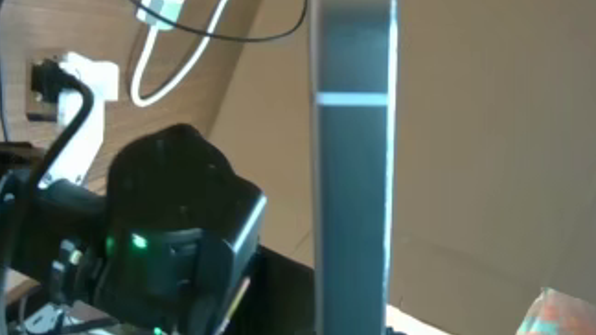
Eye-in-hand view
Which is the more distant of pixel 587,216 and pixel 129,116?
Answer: pixel 587,216
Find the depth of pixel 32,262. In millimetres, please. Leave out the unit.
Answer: 324
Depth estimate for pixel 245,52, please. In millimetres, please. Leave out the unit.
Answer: 1032
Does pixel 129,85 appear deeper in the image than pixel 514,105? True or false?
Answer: false
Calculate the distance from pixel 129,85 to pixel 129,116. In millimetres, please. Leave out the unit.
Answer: 49
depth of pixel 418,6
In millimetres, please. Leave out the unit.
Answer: 951
